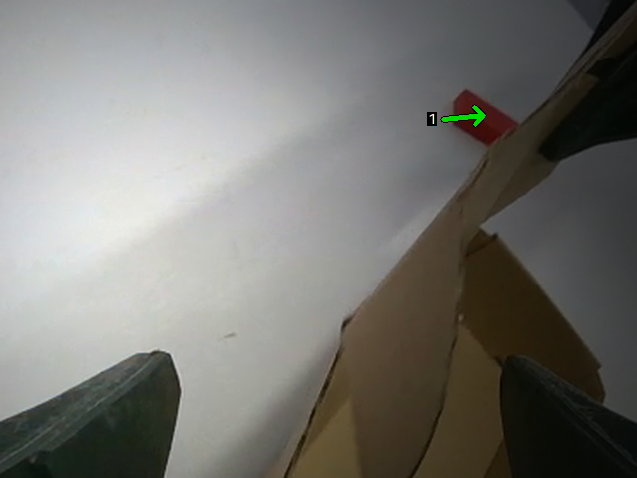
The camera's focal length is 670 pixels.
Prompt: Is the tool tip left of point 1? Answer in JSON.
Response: {"result": true}

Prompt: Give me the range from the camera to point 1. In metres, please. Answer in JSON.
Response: {"result_m": 0.476}

